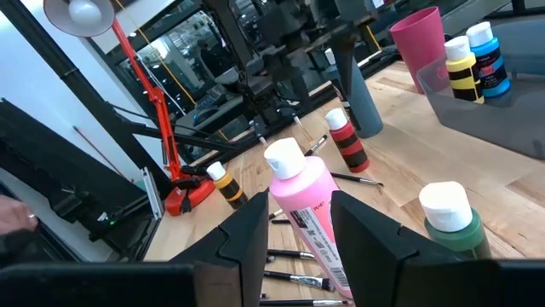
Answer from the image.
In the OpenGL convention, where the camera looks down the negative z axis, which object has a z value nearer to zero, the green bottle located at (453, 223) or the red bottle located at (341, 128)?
the green bottle

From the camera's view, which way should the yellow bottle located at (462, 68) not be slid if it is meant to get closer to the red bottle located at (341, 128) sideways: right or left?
right

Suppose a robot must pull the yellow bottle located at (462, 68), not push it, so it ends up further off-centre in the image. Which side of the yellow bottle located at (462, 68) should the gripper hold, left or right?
right

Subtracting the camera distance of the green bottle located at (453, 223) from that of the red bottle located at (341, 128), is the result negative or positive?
positive

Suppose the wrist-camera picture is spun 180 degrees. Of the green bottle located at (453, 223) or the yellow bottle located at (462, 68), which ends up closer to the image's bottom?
the yellow bottle

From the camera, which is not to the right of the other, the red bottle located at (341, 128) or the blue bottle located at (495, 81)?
the red bottle

